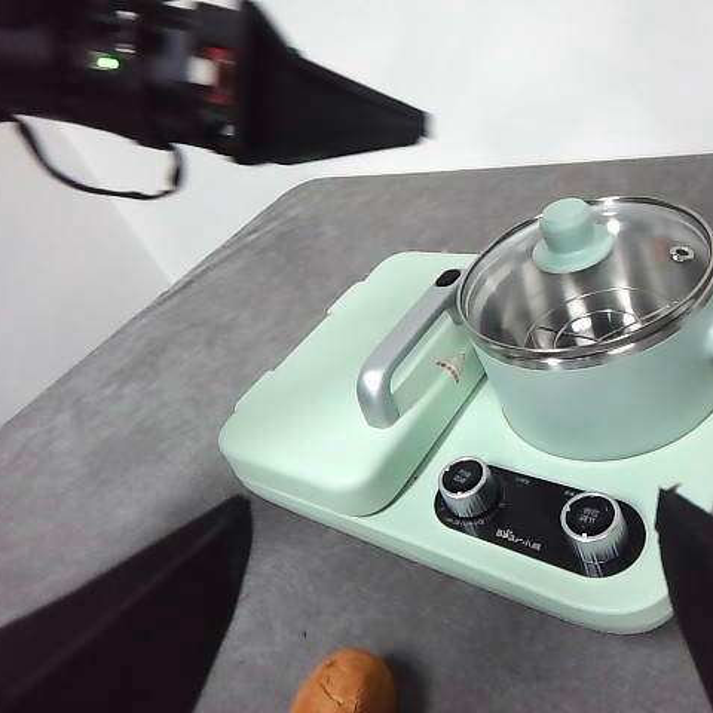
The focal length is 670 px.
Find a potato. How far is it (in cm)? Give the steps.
Location: (354, 682)
Opposite edges: (303, 681), (392, 681)
Apparent size = 392 - 303 = 89 px
Actual size ≈ 5.0 cm
Depth = focal length × actual size / apparent size = 670 × 5.0 / 89 = 37.6 cm
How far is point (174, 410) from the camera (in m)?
0.713
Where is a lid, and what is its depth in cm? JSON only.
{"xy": [594, 278], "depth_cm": 38.9}
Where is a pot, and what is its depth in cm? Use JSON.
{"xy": [605, 337], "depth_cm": 37.1}
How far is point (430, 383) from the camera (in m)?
0.468
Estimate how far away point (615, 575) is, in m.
0.350
